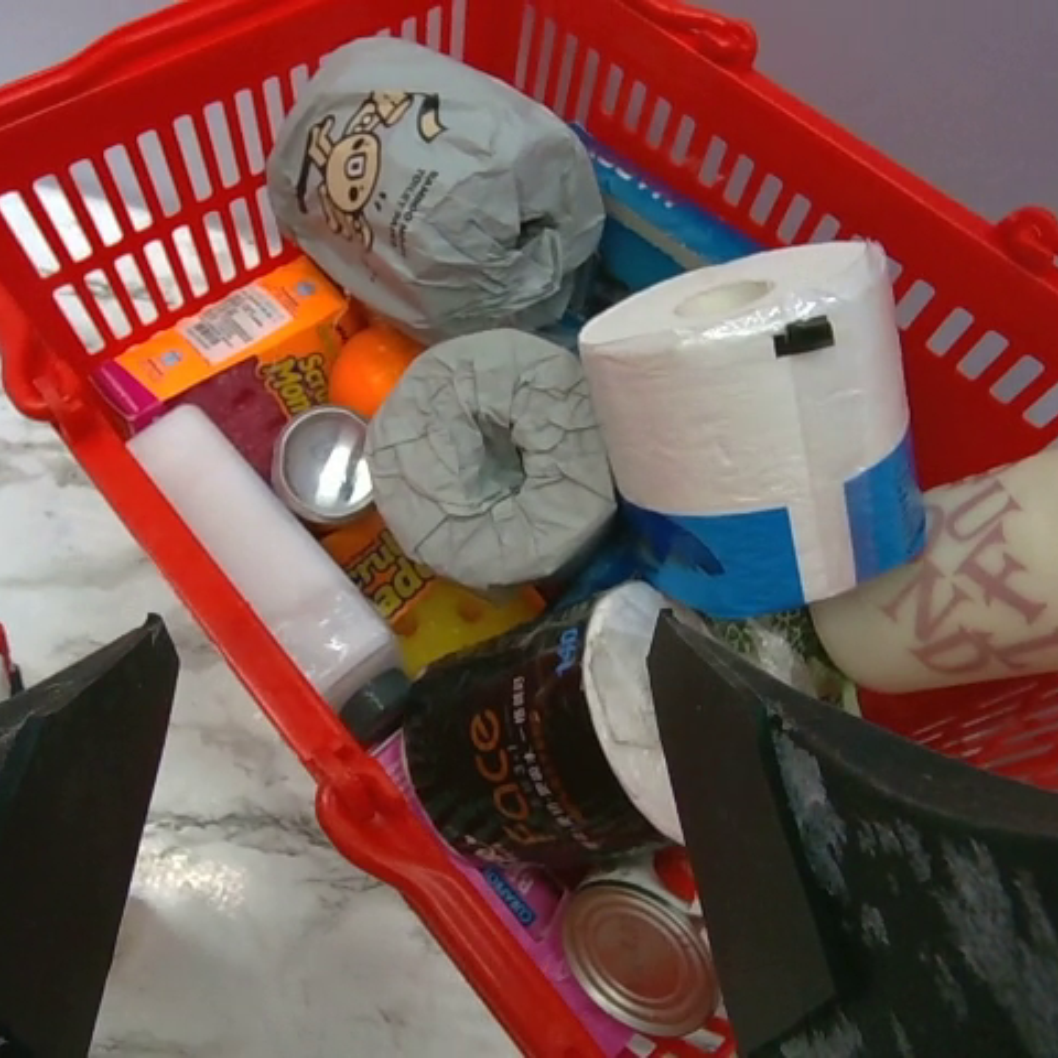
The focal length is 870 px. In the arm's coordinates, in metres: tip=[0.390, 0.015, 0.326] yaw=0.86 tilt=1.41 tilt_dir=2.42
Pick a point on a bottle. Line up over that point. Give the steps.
Bottle: pixel (1023, 585)
Where the gripper would land: (401, 909)
Offset right in the picture ≈ 0.210 m
Offset up in the picture ≈ 0.074 m
Picture right, in the arm's axes = (cos(yaw), sin(yaw)) = (cos(0.86), sin(0.86)) = (0.652, 0.758)
Picture up, in the arm's axes = (-sin(yaw), cos(yaw)) = (-0.758, 0.652)
Move = offset right × picture right + offset up × picture up = 0.210 × (0.652, 0.758) + 0.074 × (-0.758, 0.652) = (0.081, 0.207) m
New position = tip + move = (0.390, 0.015) + (0.081, 0.207) = (0.471, 0.222) m
Distance to move = √(0.081² + 0.207²) = 0.222 m
Lined up before the move (within 0.02 m)? 0.222 ≥ 0.02, so no
